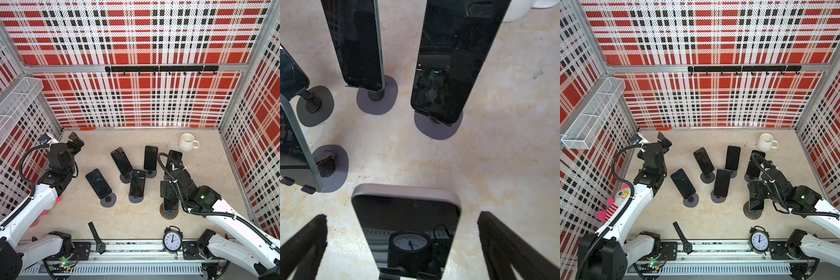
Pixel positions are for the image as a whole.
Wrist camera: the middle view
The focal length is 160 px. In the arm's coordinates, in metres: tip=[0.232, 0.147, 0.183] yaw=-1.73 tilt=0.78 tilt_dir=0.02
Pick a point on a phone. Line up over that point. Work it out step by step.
Phone: pixel (406, 225)
Spot straight below the gripper: (404, 221)
Error right in the picture ≈ 0.000 m
Error up in the picture ≈ -0.003 m
Picture right, in the arm's axes = (cos(yaw), sin(yaw)) = (cos(-1.73), sin(-1.73)) = (-0.159, -0.987)
Picture up, in the arm's axes = (-sin(yaw), cos(yaw)) = (0.987, -0.159)
Move = error right × picture right + error up × picture up = 0.000 × (-0.159, -0.987) + (-0.003) × (0.987, -0.159) = (-0.003, 0.000) m
Goal = tip + move = (0.232, 0.147) + (-0.003, 0.000) = (0.229, 0.147) m
Distance to move = √((-0.003)² + 0.000²) = 0.003 m
Already lined up (within 0.02 m)? 0.003 < 0.02, so yes
